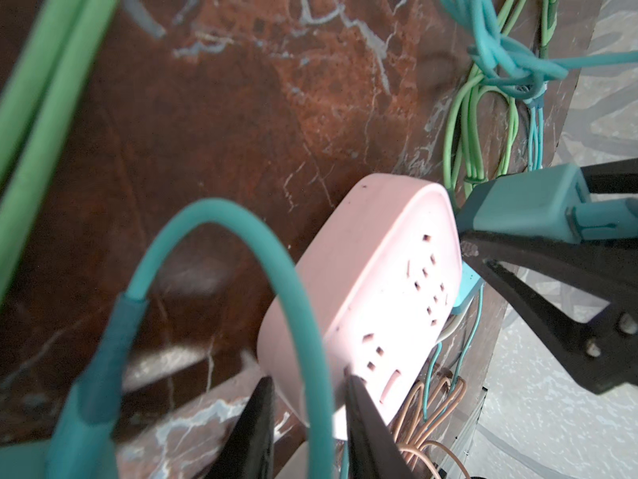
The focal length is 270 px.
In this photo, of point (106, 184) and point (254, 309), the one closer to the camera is point (106, 184).
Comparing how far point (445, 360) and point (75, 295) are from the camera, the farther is point (445, 360).
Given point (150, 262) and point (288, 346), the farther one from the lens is point (288, 346).
